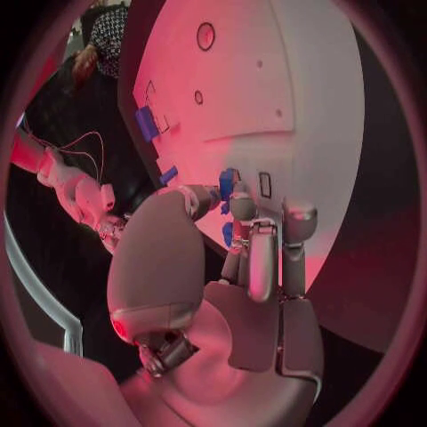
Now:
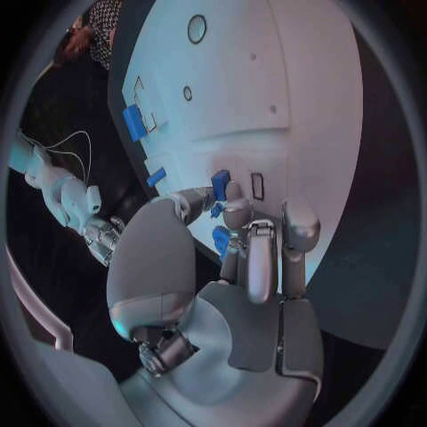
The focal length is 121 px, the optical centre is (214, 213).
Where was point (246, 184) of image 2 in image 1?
[254, 183]
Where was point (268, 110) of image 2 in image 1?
[273, 114]
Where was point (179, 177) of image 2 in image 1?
[190, 175]
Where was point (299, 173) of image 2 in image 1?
[304, 172]
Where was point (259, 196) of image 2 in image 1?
[266, 194]
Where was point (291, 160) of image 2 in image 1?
[296, 161]
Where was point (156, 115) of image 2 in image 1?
[168, 116]
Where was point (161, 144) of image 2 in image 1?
[173, 144]
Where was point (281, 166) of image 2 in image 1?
[287, 167]
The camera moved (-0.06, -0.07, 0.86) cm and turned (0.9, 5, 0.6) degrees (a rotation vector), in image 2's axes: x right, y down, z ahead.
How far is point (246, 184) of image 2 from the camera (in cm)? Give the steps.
Match in image 1: (254, 183)
Lens distortion: too large to triangulate
Depth: about 11.6 cm
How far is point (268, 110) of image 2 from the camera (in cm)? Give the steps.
Match in image 1: (273, 114)
Lens distortion: too large to triangulate
Depth: about 6.8 cm
